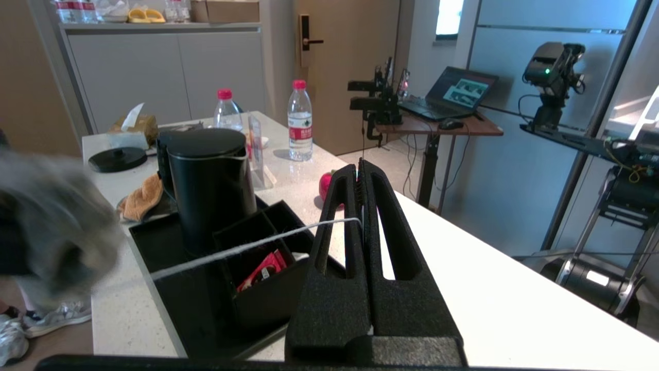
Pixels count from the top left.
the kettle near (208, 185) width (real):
12.2 cm
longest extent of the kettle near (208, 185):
17.2 cm
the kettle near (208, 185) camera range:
50.2 cm
